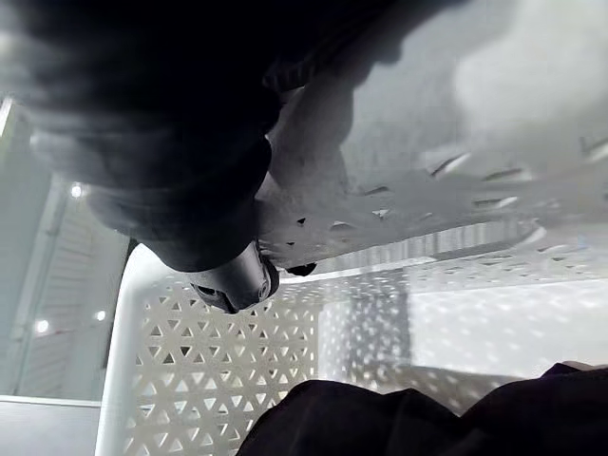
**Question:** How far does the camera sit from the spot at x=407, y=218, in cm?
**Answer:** about 8.0 cm

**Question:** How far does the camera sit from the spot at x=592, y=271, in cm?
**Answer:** about 15.3 cm

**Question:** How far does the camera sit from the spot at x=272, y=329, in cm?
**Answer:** about 26.7 cm

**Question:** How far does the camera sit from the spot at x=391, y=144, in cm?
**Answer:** about 5.5 cm

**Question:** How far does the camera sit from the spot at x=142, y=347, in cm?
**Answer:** about 18.1 cm

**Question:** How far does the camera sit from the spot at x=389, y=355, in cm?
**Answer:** about 28.0 cm

